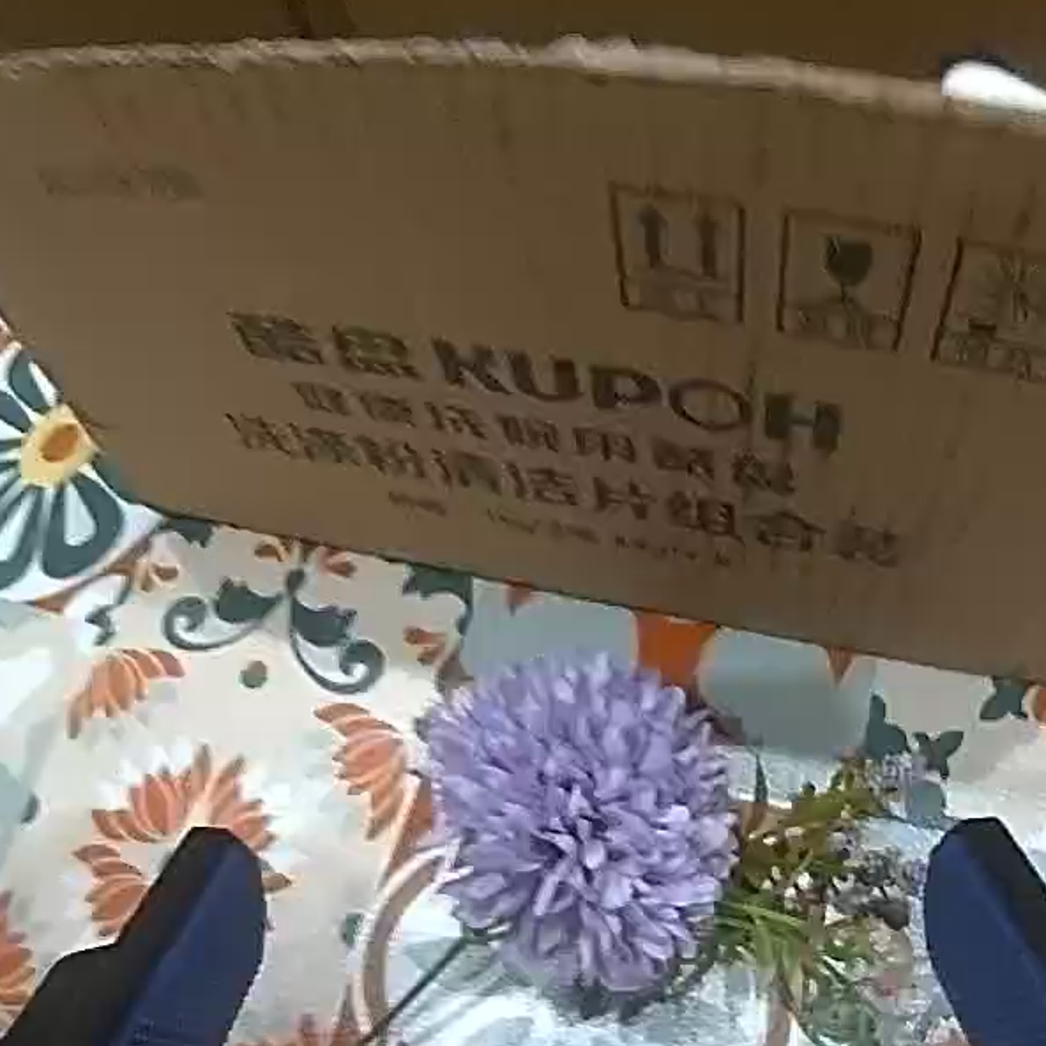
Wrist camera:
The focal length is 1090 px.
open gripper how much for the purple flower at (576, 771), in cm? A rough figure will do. 5 centimetres
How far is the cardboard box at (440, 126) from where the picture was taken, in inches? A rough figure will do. 5 inches
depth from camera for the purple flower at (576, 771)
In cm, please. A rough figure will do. 17 centimetres
